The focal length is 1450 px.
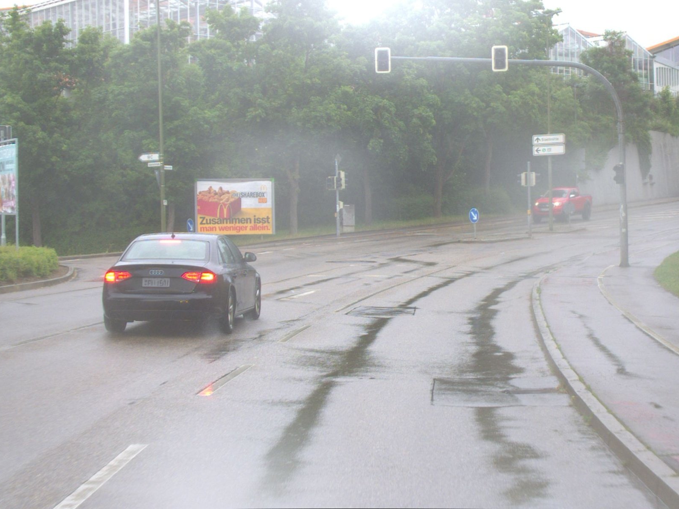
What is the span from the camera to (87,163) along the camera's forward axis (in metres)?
67.0

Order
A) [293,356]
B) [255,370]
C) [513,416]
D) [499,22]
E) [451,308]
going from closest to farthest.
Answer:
[513,416], [255,370], [293,356], [451,308], [499,22]

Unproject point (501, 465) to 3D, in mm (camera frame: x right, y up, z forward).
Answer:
(1069, -1378, 9572)

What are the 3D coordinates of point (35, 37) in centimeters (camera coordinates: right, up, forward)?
(-1425, 1013, 6828)

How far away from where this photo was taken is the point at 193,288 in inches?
750

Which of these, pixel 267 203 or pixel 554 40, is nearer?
pixel 267 203

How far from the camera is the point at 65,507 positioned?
26.2 feet

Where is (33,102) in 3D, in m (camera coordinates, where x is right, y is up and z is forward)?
(-13.91, 6.86, 66.11)

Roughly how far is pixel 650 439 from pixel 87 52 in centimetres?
6228

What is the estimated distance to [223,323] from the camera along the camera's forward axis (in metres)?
19.4

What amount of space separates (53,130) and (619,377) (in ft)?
180

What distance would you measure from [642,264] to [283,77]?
3138cm

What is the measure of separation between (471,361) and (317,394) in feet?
12.3

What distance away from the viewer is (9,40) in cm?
7133

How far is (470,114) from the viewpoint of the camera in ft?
256

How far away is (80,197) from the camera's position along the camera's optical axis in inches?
2732

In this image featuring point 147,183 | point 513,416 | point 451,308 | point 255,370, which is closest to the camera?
point 513,416

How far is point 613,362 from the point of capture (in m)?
15.6

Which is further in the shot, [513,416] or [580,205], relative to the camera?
[580,205]

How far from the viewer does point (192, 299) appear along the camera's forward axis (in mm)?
19064

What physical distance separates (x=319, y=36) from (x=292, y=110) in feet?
12.8

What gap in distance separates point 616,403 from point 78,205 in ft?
196
